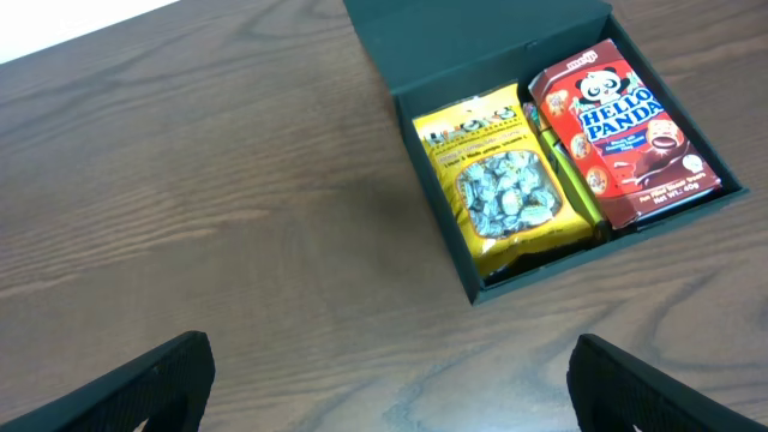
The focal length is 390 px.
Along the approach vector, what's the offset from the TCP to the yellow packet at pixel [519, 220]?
0.223 meters
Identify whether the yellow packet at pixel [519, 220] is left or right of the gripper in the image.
right
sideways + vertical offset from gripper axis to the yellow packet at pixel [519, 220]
0.111 meters to the right, 0.074 meters down
